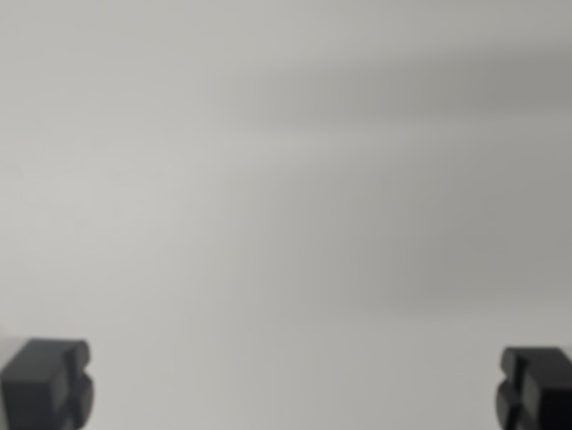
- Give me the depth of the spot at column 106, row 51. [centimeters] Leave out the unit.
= 43.3
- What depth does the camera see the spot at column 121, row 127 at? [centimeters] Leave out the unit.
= 44.3
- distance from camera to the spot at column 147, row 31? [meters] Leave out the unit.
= 0.430
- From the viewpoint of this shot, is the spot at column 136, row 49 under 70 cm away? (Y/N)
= Y
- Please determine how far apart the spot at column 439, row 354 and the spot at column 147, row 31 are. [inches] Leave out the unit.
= 14.9
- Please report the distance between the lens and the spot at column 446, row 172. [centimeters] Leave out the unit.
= 44.9
